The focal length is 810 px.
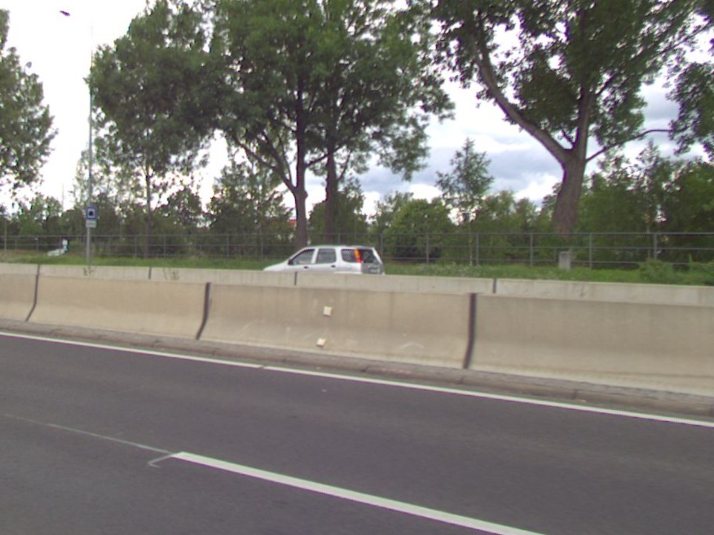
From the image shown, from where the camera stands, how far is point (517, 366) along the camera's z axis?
820cm

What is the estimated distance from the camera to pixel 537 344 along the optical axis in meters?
8.27

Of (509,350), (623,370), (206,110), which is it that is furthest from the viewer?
(206,110)

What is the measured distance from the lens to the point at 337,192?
124 feet

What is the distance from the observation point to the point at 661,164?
112 feet

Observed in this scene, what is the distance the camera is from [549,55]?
32.8 m

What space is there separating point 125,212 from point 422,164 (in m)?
20.3

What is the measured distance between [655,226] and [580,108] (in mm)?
5518

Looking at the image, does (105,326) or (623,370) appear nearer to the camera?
(623,370)

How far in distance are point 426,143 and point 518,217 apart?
18.1 feet

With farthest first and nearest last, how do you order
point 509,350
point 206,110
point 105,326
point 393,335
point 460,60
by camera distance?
point 460,60, point 206,110, point 105,326, point 393,335, point 509,350

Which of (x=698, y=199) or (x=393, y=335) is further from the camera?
(x=698, y=199)

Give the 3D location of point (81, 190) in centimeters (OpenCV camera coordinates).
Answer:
(-1708, -466, 4838)

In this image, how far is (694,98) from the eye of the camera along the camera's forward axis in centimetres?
3290

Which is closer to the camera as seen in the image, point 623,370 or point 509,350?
point 623,370

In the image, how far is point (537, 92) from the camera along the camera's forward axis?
1275 inches

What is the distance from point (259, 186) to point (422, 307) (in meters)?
37.1

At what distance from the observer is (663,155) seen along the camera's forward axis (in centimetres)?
3479

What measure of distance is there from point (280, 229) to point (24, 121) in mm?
23891

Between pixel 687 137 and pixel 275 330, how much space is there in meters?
27.8

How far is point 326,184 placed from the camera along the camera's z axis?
36.5 metres

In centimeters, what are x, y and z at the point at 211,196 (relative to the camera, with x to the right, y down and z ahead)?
(-840, -396, 4626)

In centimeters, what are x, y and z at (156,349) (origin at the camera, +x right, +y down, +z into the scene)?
(-242, 97, 961)
